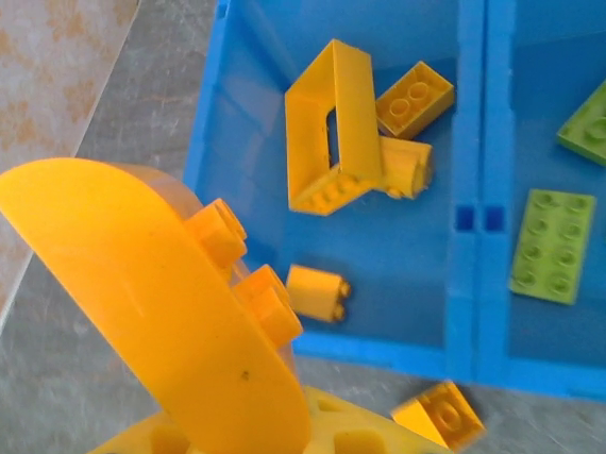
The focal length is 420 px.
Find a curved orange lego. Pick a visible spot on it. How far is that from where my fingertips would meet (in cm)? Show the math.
Where the fingertips would meet: pixel (271, 408), depth ≈ 9.3 cm
Curved orange lego: pixel (200, 339), depth ≈ 6.0 cm
Ahead = object depth − fingertip depth = 6.0 − 9.3 = -3.3 cm
Right of the fingertips ≈ -1.0 cm
Down from the fingertips ≈ -2.3 cm
Total distance = √(ahead² + right² + down²) = √((-3.3)² + (-1.0)² + (-2.3)²) = 4.1 cm
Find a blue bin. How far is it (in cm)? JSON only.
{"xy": [404, 252], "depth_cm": 28.0}
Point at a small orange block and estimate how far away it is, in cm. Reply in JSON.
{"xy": [439, 415], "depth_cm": 23.5}
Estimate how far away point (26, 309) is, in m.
0.442
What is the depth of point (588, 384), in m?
0.181
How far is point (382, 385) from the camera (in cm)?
27.0
